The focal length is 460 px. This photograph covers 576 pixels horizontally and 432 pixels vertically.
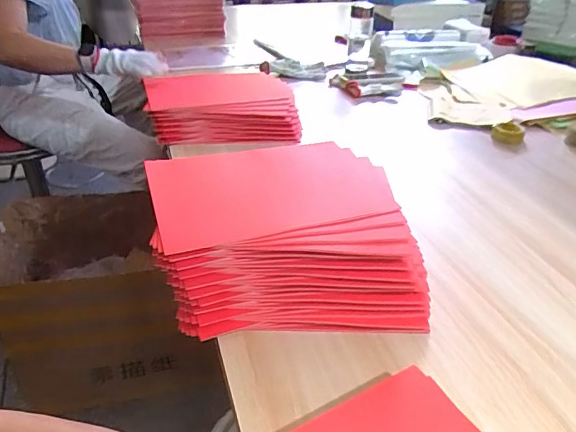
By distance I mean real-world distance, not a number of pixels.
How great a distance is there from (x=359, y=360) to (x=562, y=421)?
0.206m

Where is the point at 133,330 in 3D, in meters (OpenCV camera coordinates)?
(-0.394, 0.291, 1.183)

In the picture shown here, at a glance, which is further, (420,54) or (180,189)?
(420,54)

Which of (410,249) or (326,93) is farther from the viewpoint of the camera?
(326,93)

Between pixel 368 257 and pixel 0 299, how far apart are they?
0.918 m

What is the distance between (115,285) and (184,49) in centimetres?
86.4

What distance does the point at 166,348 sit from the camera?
1.229m

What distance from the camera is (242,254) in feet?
1.733

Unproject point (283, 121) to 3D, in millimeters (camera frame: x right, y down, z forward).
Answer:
(-10, -197, 969)

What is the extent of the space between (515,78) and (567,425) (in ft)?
3.715

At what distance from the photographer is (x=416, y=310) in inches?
21.47

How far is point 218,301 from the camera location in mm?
530

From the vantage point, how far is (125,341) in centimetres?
119.7

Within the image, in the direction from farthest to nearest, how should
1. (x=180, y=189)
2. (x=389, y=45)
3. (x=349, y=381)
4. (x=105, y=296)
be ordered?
(x=389, y=45) → (x=105, y=296) → (x=180, y=189) → (x=349, y=381)

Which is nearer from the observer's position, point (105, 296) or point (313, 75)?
point (105, 296)

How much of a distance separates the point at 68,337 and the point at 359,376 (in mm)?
911

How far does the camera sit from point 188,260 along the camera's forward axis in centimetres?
51.5

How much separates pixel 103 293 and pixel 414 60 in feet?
3.530

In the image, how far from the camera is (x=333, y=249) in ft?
1.744

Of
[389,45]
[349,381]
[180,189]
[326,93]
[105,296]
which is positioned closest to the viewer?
[349,381]

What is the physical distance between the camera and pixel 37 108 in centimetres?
121.4

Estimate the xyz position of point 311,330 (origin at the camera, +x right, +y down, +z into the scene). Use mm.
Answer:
(28, 135, 547)

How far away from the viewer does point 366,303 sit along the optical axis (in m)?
0.546
